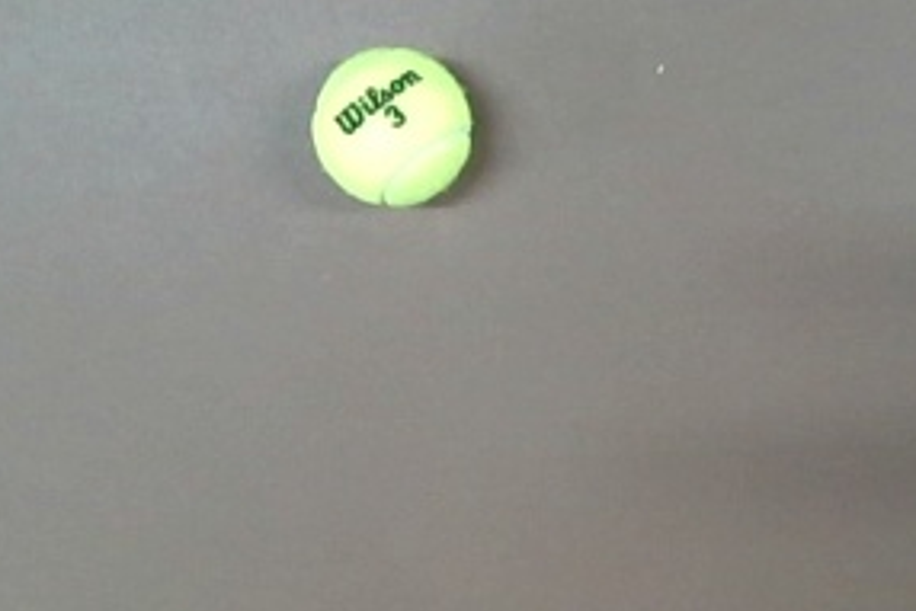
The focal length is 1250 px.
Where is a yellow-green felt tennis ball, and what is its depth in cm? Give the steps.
Location: (395, 107)
Opposite edges: (312, 127), (469, 127)
Span in the image = 469 - 312 = 157 px
Physical span ~ 6.6 cm
Distance from the camera = focal length * physical span / span in the image = 1250 * 6.6 / 157 = 52.5 cm
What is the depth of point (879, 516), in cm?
60.5
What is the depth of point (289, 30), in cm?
57.0
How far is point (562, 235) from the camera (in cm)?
58.4
